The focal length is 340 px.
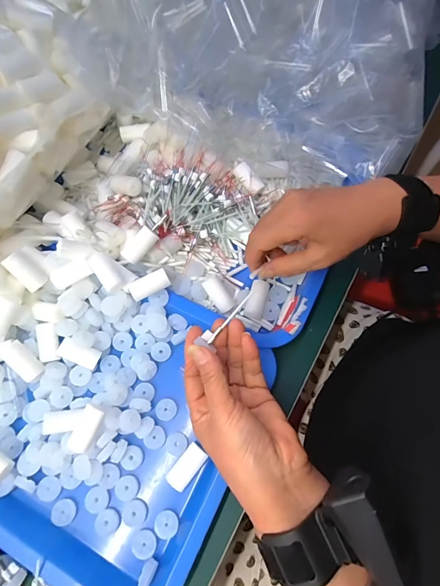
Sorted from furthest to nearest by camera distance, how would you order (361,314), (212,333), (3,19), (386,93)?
(361,314) → (386,93) → (3,19) → (212,333)

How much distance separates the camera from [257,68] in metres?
0.38

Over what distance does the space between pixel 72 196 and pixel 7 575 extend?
1.289 ft

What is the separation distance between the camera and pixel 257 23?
38.3cm

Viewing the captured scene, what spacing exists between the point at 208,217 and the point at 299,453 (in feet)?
0.87

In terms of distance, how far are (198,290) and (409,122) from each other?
30.7cm

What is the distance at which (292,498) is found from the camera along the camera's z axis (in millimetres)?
228

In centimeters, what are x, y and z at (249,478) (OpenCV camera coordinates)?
(2.0, 12.5, 22.7)

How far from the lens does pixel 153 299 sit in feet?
1.15

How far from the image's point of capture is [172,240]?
0.38 meters

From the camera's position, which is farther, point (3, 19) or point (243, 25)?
point (243, 25)

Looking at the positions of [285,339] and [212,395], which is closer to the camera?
[212,395]

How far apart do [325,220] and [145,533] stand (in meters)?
0.32

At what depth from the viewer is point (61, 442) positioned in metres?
0.32

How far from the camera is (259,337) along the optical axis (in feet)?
1.11

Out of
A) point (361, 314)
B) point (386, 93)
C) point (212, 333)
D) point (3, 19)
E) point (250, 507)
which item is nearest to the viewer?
point (250, 507)

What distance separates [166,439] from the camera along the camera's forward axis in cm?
33.2

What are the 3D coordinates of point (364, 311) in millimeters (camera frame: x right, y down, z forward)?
(240, 30, 558)

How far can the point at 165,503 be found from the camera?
1.028 feet

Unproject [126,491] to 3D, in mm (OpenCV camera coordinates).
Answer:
(-86, 183, 309)

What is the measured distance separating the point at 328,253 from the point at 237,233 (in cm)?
13.2

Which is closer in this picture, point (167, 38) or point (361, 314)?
point (167, 38)

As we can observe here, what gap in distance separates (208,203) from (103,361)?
0.21 m
